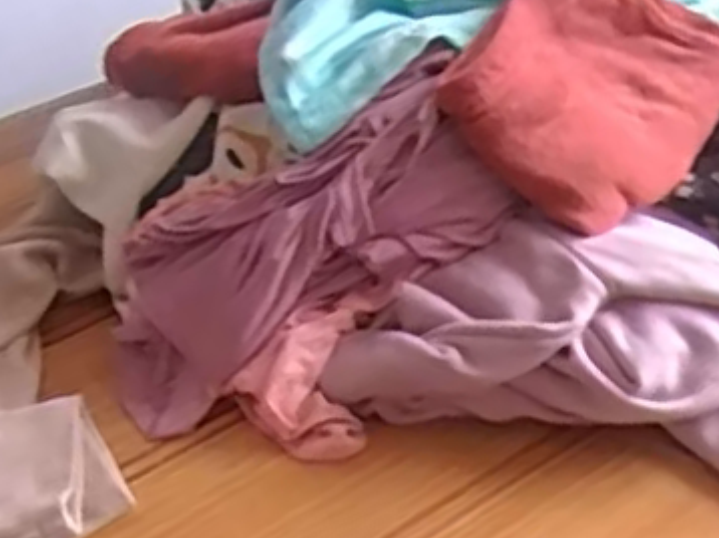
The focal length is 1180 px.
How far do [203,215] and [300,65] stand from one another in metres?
0.117

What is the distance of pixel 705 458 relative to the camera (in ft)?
2.165

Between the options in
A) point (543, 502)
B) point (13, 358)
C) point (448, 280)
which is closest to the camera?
point (543, 502)

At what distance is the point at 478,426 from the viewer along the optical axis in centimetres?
70.9

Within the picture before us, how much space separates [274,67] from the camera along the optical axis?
2.557 feet

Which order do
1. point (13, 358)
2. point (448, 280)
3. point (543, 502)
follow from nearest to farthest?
point (543, 502), point (448, 280), point (13, 358)

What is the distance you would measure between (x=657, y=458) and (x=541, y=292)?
0.386 feet

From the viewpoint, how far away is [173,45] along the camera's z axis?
0.890 m

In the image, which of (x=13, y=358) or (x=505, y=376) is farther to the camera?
(x=13, y=358)

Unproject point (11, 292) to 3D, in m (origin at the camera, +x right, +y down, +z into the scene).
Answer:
(-0.248, 0.016, 0.842)

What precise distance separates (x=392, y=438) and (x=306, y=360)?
7.2 cm

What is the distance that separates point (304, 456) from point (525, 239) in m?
0.192

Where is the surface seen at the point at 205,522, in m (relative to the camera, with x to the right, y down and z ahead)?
(-0.088, 0.146, 0.678)

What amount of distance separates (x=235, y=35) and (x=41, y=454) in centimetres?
35.8

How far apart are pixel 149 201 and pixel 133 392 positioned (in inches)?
5.56

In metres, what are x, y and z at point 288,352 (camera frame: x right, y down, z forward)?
(-0.044, 0.052, 0.734)

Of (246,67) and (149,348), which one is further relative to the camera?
(246,67)

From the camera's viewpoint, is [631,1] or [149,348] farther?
[631,1]

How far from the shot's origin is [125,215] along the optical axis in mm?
841

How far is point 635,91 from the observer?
0.841 meters

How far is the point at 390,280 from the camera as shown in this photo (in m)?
0.757

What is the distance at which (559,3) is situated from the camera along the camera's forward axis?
2.752 feet

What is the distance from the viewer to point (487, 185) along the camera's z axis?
75.2cm
